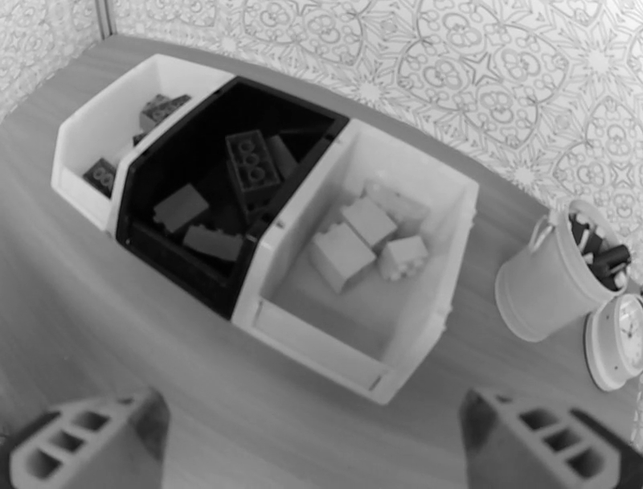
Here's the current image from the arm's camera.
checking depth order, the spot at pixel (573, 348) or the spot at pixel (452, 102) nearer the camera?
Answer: the spot at pixel (573, 348)
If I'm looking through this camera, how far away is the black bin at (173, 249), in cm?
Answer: 22.2cm
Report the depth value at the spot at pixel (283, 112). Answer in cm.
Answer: 28.3cm
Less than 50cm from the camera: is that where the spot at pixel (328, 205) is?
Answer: yes
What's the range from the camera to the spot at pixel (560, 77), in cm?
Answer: 26.3cm
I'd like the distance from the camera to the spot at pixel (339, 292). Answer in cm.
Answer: 26.7cm
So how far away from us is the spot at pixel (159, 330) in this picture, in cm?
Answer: 23.6cm
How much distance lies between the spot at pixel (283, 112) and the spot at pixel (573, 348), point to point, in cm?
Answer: 39.1cm
